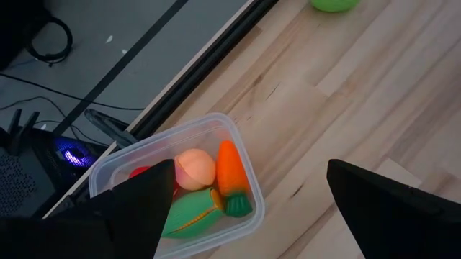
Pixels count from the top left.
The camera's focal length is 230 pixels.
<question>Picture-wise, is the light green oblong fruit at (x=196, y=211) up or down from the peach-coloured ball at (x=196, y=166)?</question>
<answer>down</answer>
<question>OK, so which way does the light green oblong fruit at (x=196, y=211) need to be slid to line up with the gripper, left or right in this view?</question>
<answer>right</answer>
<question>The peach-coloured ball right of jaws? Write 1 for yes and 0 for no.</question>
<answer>0</answer>
